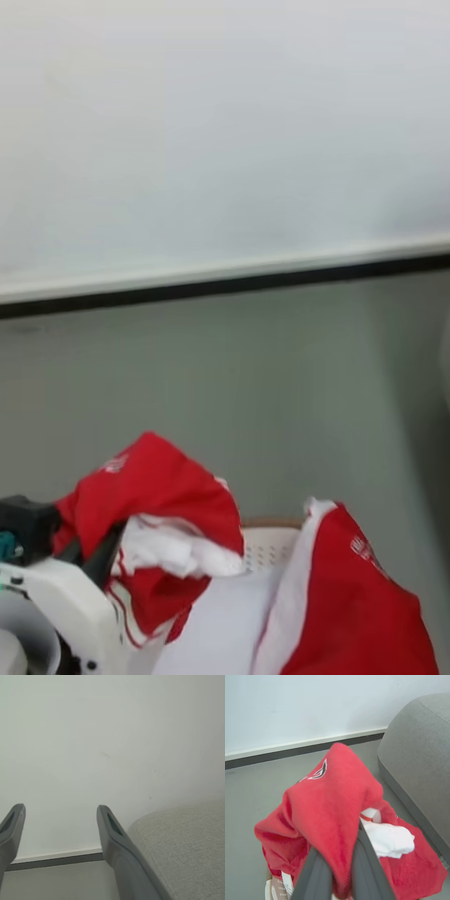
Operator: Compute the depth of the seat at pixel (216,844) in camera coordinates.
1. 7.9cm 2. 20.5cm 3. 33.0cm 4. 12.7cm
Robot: 3. 33.0cm
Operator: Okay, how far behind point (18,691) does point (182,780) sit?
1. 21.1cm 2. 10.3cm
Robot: 1. 21.1cm
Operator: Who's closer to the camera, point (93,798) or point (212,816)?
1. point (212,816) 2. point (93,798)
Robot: 1. point (212,816)
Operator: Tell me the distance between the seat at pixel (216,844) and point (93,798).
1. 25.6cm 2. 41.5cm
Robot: 2. 41.5cm
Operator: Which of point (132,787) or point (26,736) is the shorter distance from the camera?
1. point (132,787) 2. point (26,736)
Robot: 2. point (26,736)
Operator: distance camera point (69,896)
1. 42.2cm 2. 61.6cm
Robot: 2. 61.6cm
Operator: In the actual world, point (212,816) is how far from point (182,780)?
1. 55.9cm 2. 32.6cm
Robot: 2. 32.6cm
